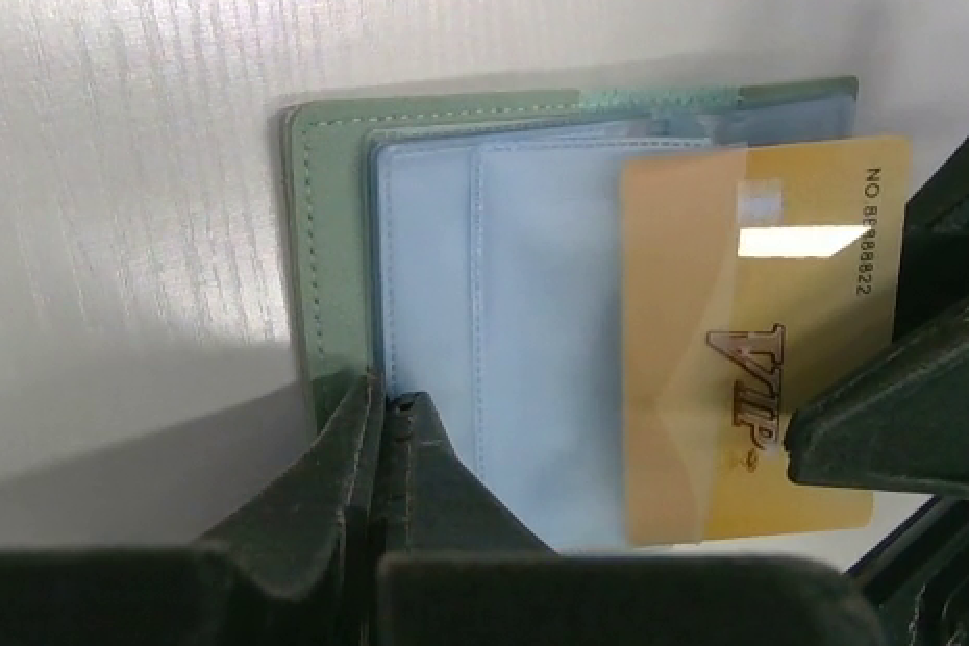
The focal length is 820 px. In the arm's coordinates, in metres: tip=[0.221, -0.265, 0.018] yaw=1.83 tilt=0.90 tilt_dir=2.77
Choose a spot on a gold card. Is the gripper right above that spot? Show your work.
Gold card: pixel (759, 251)
Where the gripper would land: (377, 401)
Error right in the picture: about 0.058 m
Error up in the picture: about 0.028 m
Picture right, in the arm's axes = (cos(yaw), sin(yaw)) = (cos(1.83), sin(1.83)) = (-0.256, 0.967)
Picture up, in the arm's axes = (-sin(yaw), cos(yaw)) = (-0.967, -0.256)
Move = error right * picture right + error up * picture up = 0.058 * (-0.256, 0.967) + 0.028 * (-0.967, -0.256) = (-0.042, 0.049) m
Target = tip + move = (0.221, -0.265) + (-0.042, 0.049) = (0.179, -0.216) m
Distance to move = sqrt((-0.042)^2 + 0.049^2) = 0.065 m
Lined up (within 0.02 m)? 0.065 >= 0.02, so no
